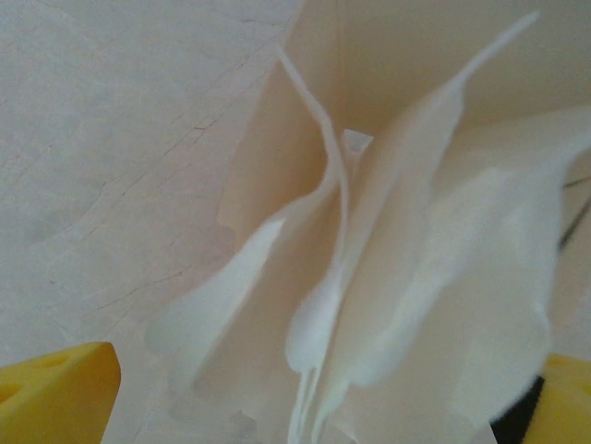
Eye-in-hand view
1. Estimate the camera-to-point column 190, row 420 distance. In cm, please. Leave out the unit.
16.6
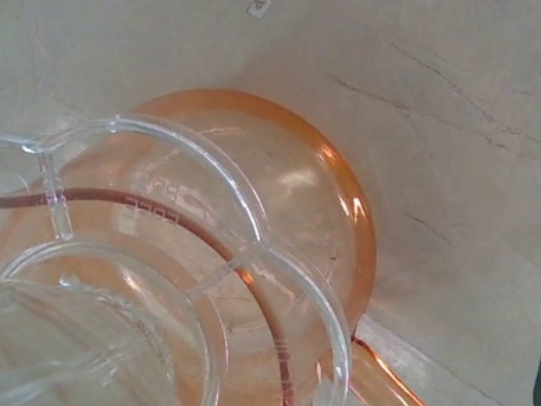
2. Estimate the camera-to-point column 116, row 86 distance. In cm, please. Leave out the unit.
19.0
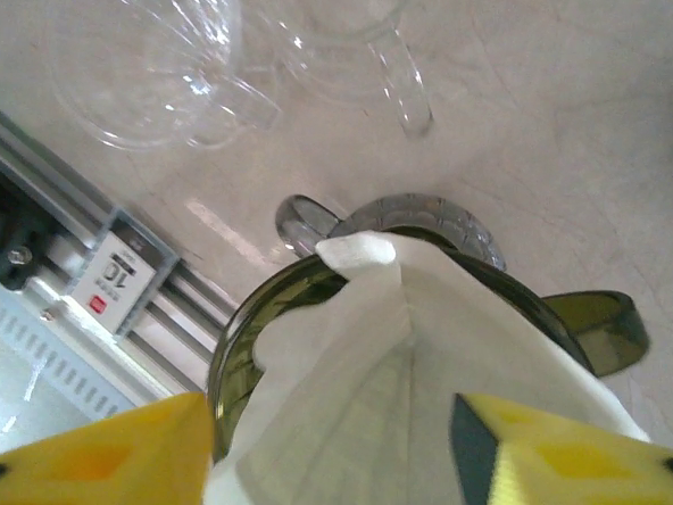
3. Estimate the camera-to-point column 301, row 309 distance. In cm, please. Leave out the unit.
11.7
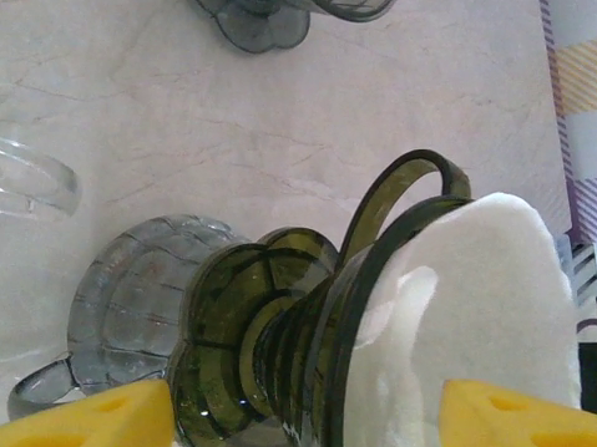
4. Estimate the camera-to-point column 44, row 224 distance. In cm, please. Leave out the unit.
22.1
